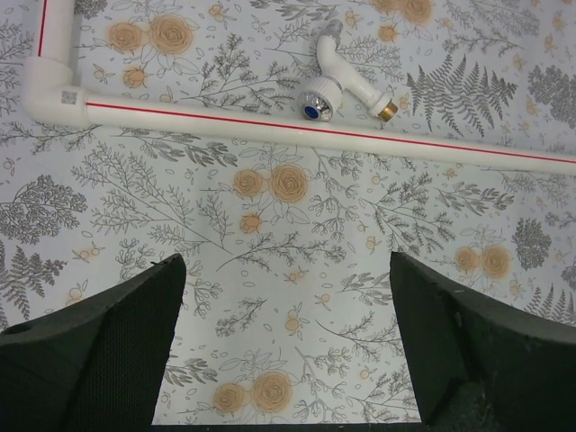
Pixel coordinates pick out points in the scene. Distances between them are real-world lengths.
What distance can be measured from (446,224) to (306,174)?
172mm

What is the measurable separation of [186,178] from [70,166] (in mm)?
98

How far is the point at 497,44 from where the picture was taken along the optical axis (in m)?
0.433

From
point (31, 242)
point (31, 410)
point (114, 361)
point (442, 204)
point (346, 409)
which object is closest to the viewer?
point (31, 410)

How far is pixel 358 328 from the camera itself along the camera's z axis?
361mm

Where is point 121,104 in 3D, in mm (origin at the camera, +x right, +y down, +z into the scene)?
(-146, -96, 298)

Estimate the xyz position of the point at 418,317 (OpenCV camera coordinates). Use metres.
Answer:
(0.041, 0.033, 0.116)

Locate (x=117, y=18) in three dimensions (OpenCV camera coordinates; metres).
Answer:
(-0.163, -0.184, 0.323)

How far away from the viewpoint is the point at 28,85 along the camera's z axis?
28.9 centimetres

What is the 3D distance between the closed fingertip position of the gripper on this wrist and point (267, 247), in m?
0.196

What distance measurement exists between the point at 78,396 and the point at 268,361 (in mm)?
282

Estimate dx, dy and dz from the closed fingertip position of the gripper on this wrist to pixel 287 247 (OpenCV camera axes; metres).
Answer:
(-0.004, 0.011, 0.199)

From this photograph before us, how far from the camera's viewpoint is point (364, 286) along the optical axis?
14.41 inches

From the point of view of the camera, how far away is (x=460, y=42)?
1.377ft

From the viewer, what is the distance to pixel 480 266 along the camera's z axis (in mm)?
403

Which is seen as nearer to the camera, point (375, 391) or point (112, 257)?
point (112, 257)

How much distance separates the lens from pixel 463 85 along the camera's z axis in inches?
16.39

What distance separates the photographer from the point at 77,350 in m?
0.073

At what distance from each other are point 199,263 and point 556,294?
42.6cm

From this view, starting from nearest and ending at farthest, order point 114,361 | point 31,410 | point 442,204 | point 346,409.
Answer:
1. point 31,410
2. point 114,361
3. point 346,409
4. point 442,204

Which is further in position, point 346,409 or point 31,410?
point 346,409

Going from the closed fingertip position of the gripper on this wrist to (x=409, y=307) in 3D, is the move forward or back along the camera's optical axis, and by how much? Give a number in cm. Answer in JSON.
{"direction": "back", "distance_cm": 2.4}

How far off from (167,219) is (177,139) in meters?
0.075

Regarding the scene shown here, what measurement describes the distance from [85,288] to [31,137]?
13.8cm

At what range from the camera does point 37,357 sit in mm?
61

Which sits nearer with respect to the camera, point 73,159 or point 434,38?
point 73,159

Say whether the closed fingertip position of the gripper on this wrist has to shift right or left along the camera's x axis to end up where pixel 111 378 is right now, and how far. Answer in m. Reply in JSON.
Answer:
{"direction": "left", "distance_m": 0.043}
